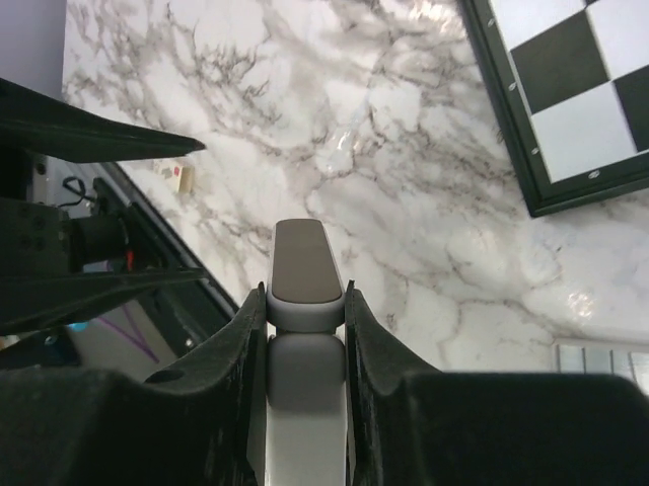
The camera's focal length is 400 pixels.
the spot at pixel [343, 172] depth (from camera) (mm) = 307
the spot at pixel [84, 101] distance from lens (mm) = 570
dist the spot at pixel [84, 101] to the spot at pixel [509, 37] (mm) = 586
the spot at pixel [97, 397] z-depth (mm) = 37
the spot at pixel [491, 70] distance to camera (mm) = 209
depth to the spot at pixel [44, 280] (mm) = 153
